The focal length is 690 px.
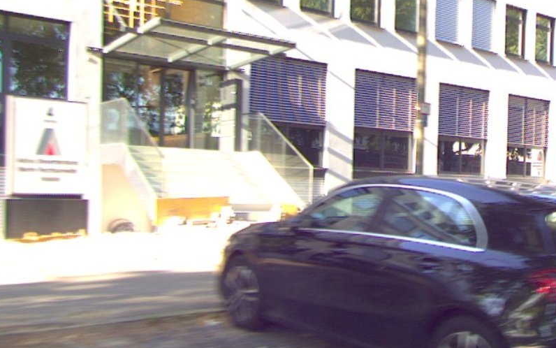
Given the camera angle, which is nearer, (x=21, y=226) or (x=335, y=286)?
(x=335, y=286)

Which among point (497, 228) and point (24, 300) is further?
point (24, 300)

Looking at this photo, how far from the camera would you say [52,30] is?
18.6 m

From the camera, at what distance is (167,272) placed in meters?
8.32

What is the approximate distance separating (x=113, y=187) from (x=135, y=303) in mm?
12073

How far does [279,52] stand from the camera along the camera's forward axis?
65.8ft

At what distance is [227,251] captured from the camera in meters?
6.52

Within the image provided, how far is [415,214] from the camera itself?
15.4 feet

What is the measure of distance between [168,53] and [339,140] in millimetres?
5744

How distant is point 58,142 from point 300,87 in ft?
37.7

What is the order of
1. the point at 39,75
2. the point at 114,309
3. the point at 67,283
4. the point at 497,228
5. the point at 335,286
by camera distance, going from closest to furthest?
the point at 497,228 → the point at 335,286 → the point at 114,309 → the point at 67,283 → the point at 39,75

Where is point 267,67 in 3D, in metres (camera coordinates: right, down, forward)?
(-0.24, -2.87, 19.90)

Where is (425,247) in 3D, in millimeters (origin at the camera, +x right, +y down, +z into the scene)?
(926, 444, 4271)

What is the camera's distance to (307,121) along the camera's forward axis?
2074cm

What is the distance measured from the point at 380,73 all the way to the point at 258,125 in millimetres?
6224

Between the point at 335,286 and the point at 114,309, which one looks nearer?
the point at 335,286

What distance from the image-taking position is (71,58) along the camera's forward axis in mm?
17265

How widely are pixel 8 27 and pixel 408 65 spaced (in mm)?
11450

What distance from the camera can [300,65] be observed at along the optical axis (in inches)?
809

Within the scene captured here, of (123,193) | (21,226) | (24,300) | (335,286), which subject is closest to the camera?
(335,286)

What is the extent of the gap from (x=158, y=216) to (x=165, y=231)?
0.75 meters

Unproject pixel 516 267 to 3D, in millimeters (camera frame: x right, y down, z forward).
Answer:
(1358, 514, 3785)

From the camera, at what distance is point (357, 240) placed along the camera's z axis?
15.9 feet
